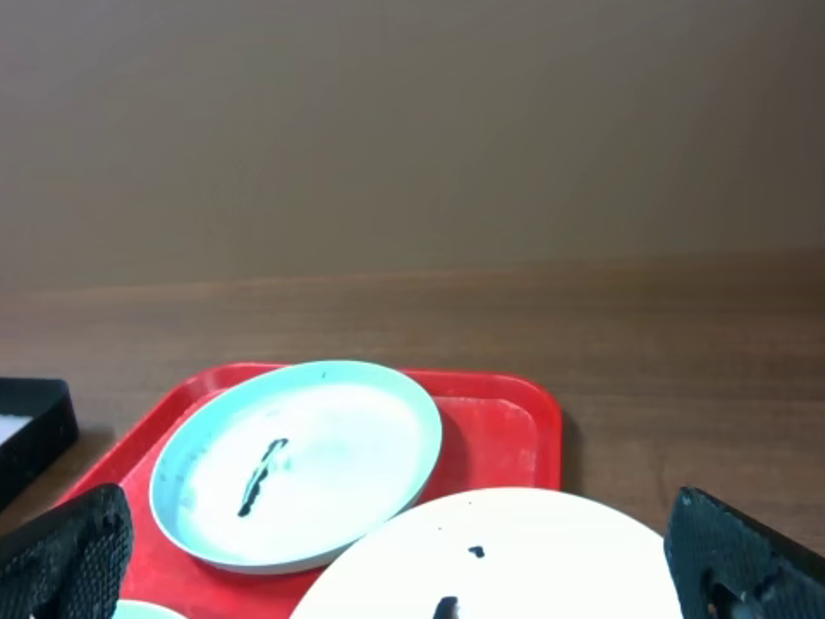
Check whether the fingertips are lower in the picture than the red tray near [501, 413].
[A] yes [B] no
A
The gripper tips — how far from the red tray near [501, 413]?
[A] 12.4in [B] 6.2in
A
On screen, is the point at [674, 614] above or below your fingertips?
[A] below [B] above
A
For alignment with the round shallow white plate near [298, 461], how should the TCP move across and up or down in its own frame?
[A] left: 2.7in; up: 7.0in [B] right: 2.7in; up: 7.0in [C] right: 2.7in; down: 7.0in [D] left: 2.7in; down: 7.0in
D
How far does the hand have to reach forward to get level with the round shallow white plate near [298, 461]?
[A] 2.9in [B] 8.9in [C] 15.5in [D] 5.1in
B
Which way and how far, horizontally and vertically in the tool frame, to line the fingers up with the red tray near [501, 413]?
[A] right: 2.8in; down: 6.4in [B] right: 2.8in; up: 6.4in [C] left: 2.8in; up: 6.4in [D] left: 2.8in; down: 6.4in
A
